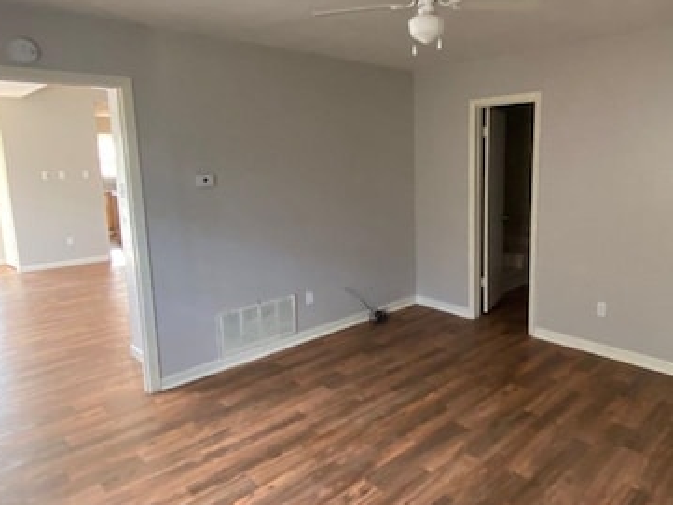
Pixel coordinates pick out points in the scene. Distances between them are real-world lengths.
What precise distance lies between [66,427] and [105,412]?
21cm

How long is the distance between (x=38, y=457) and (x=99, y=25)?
2452mm

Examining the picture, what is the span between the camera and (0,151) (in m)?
7.74

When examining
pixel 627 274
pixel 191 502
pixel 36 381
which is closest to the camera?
pixel 191 502

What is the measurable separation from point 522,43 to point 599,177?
116 centimetres

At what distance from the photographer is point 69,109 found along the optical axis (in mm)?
8018

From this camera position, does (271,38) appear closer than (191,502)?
No

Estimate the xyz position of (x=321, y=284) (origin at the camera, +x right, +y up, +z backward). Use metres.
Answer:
(-0.08, -0.26, -4.45)

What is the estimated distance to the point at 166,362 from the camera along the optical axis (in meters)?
3.70

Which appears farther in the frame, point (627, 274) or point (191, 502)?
point (627, 274)

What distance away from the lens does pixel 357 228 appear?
15.1 ft

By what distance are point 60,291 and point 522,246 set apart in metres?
5.48

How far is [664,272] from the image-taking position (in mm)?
3149

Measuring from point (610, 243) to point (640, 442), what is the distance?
4.91 feet

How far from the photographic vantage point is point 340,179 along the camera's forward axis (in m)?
4.42

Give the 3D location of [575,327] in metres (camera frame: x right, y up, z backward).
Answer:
(1.95, -0.60, -3.78)

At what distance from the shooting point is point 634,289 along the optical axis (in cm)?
334

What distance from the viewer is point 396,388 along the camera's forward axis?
3400 millimetres

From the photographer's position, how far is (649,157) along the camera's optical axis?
3.10 meters

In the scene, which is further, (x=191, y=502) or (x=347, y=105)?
(x=347, y=105)

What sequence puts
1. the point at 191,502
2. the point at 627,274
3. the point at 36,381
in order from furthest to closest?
the point at 36,381
the point at 627,274
the point at 191,502

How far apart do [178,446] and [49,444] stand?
0.71 m

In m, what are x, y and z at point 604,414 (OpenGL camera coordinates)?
(1.64, -0.98, -2.82)
